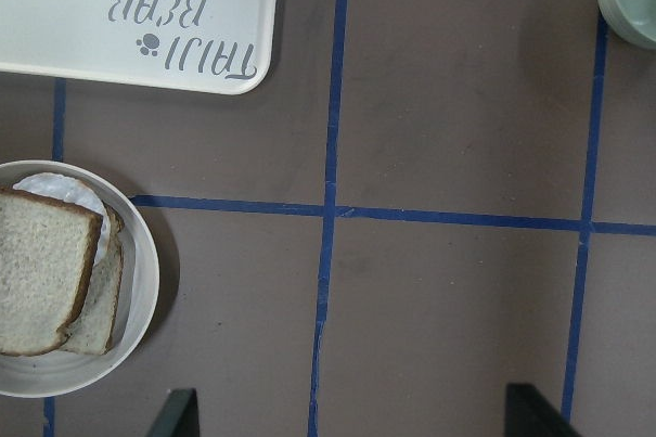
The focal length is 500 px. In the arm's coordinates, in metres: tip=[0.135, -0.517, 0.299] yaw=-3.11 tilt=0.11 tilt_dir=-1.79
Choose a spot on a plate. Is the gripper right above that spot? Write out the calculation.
Plate: pixel (52, 373)
Spot straight below the gripper: (317, 278)
Error right in the image ~ -0.242 m
Error up in the image ~ -0.079 m
Image right, in the arm's axes = (cos(yaw), sin(yaw)) = (cos(-3.11), sin(-3.11)) = (-1.000, -0.032)
Image up, in the arm's axes = (-sin(yaw), cos(yaw)) = (0.032, -1.000)
Move = error right * image right + error up * image up = -0.242 * (-1.000, -0.032) + (-0.079) * (0.032, -1.000) = (0.239, 0.087) m
Target = tip + move = (0.135, -0.517) + (0.239, 0.087) = (0.374, -0.430) m
Distance to move = sqrt(0.239**2 + 0.087**2) = 0.254 m
Lined up (within 0.02 m)? 0.254 >= 0.02, so no
